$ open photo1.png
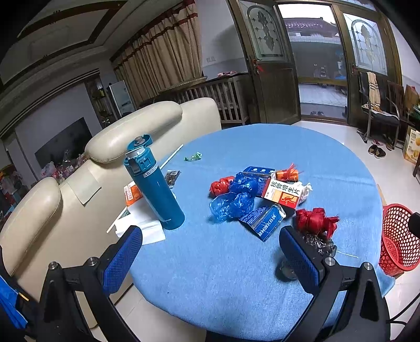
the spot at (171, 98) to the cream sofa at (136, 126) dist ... 2228 mm
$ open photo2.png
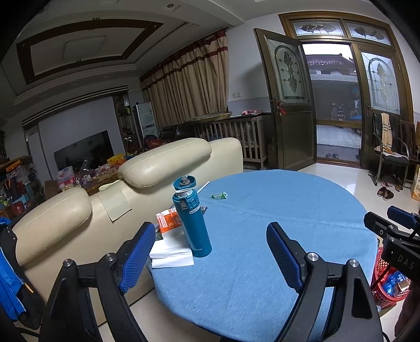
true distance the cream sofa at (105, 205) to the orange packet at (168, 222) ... 286 mm
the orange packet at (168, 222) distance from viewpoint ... 513 mm
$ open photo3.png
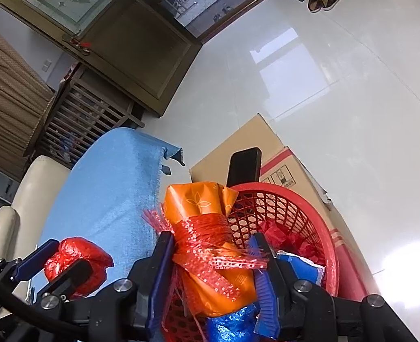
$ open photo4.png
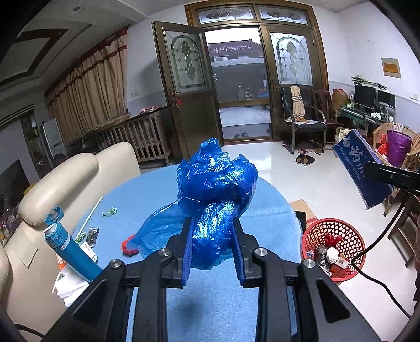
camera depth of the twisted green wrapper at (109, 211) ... 602 mm
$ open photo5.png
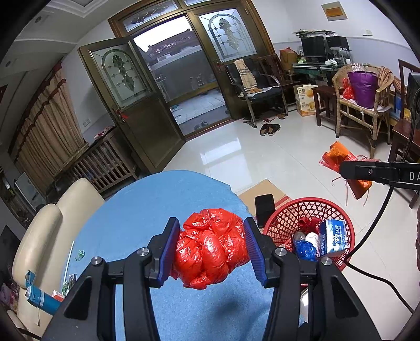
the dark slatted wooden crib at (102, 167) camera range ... 1950 mm
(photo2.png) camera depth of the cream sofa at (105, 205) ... 548 mm
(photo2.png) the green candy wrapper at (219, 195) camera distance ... 759 mm
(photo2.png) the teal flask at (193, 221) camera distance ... 393 mm
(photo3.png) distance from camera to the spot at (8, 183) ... 3506 mm
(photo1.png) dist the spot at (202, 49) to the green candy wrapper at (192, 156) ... 2729 mm
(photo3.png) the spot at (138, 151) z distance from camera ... 489 mm
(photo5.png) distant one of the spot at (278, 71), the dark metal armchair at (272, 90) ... the spot at (278, 71)
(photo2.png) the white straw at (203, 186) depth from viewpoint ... 883 mm
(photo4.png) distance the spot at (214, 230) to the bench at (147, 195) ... 648 mm
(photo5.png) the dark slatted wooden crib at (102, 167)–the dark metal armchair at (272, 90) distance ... 2564 mm
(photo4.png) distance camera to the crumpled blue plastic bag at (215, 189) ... 121 mm
